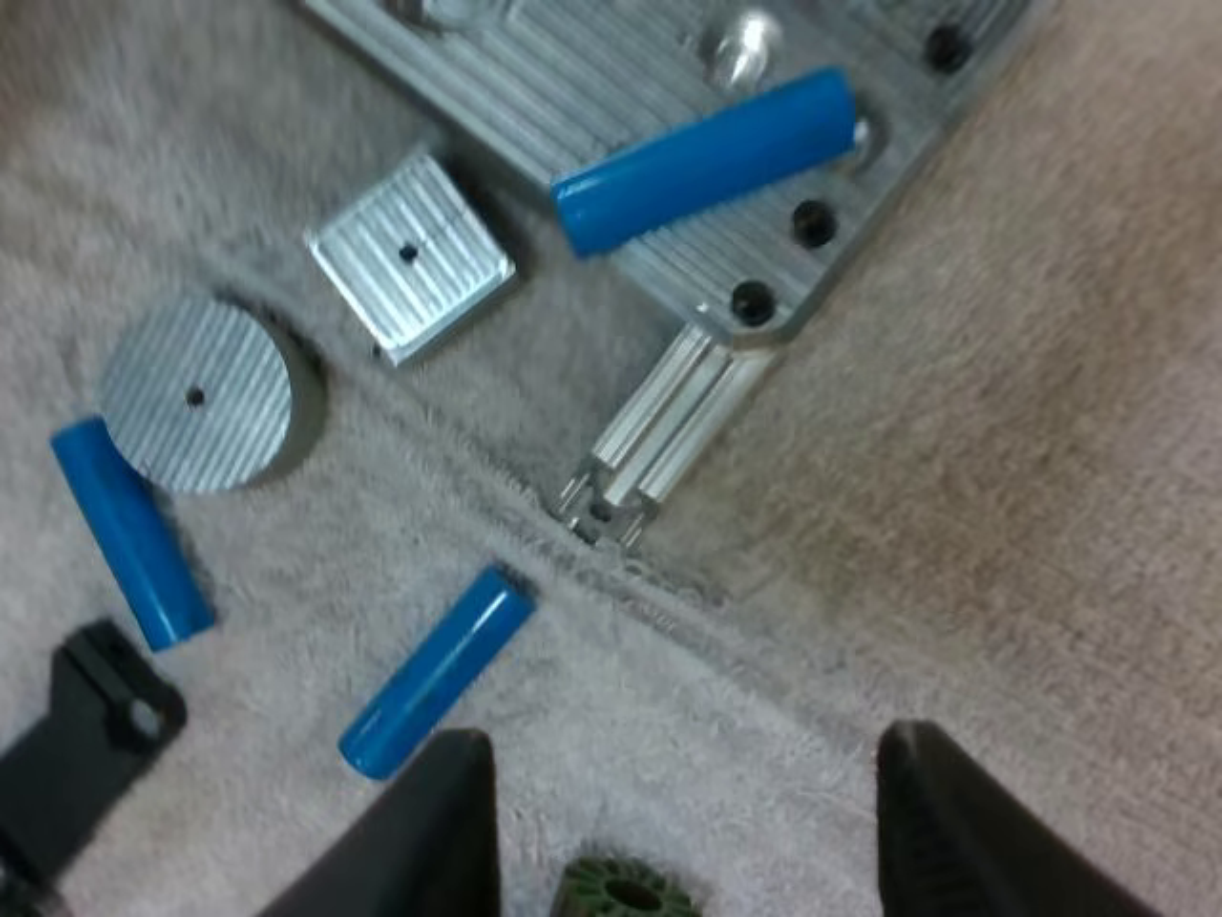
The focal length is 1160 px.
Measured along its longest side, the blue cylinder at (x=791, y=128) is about 2.6 inches.
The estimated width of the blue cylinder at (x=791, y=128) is 0.7 inches.
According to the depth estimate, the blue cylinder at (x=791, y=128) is 9.6 inches from the camera.
